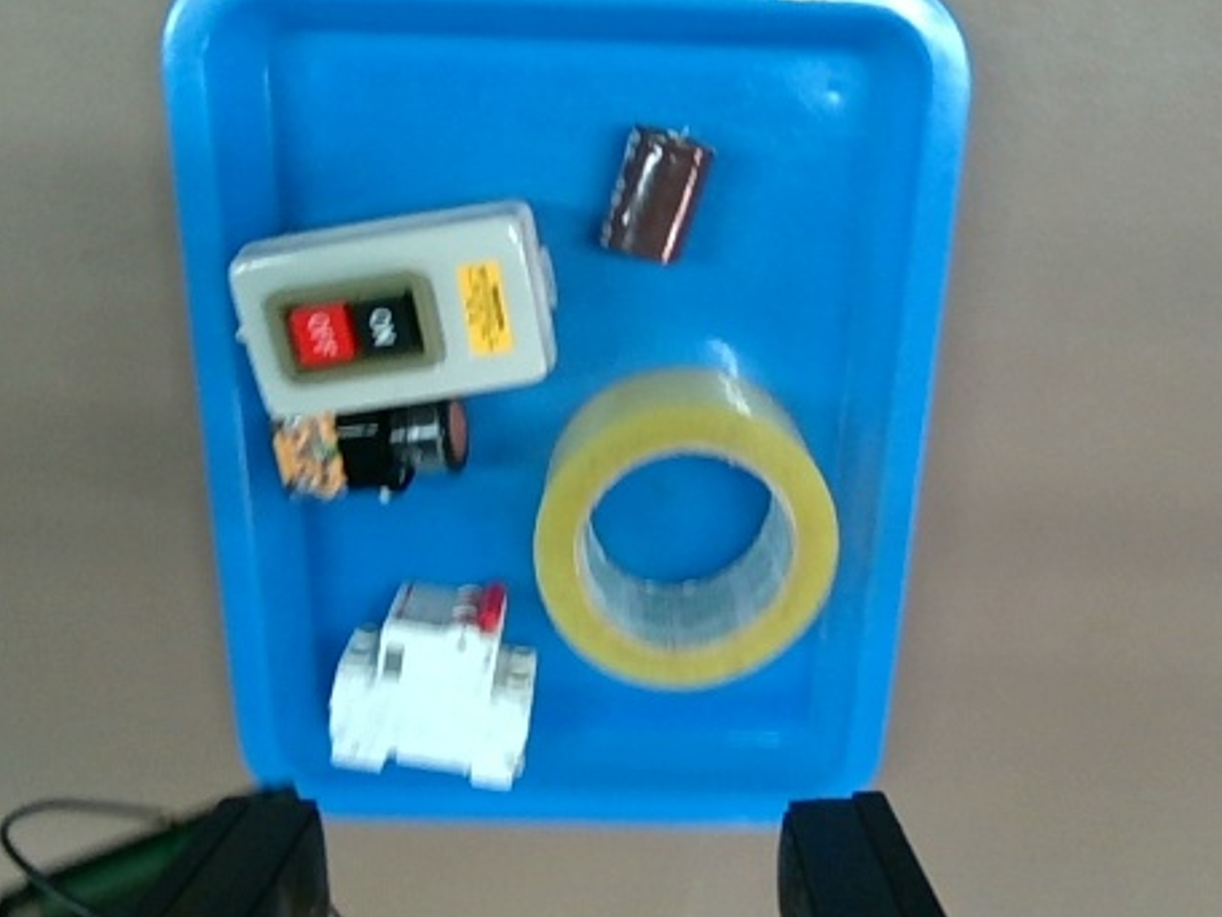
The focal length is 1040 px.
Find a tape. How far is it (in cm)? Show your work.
Pixel: (708, 628)
Edges: (608, 389), (749, 672)
Span in the image = √((749 − 608)² + (672 − 389)²) = 316 px
Real span ≈ 11.9 cm
Depth = focal length × real span / span in the image = 1040 × 11.9 / 316 = 39.2 cm
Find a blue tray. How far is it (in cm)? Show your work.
Pixel: (347, 87)
Edges: (199, 378), (927, 401)
Span in the image = √((927 − 199)² + (401 − 378)²) = 728 px
Real span ≈ 26.1 cm
Depth = focal length × real span / span in the image = 1040 × 26.1 / 728 = 37.3 cm
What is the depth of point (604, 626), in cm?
38.6
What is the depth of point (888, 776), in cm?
46.7
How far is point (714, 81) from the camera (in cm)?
36.3
